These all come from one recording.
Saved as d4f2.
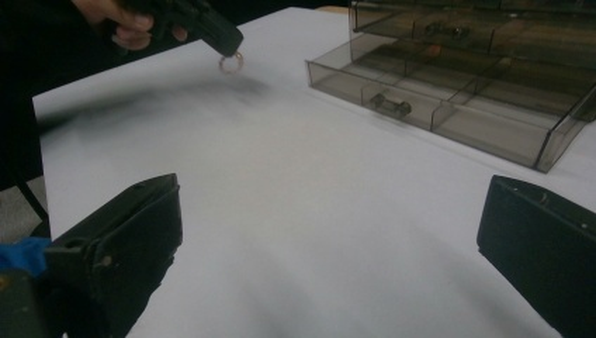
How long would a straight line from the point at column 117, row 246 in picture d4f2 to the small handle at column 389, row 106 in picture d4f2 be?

23.6 cm

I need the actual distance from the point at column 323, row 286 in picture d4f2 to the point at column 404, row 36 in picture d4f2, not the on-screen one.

25.2 cm

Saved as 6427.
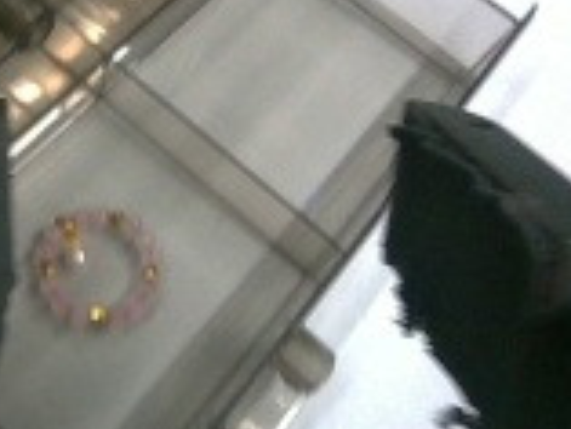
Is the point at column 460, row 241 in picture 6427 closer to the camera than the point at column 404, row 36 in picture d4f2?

yes

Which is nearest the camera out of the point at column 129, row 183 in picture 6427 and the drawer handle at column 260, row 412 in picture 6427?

the drawer handle at column 260, row 412 in picture 6427

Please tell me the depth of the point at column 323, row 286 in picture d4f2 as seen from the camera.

15.6 cm

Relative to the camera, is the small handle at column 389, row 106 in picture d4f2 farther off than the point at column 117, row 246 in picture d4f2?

yes

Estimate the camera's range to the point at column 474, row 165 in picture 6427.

9.3 cm

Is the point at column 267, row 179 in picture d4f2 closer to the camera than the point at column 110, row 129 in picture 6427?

no

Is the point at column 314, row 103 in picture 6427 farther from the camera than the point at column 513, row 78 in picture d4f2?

no

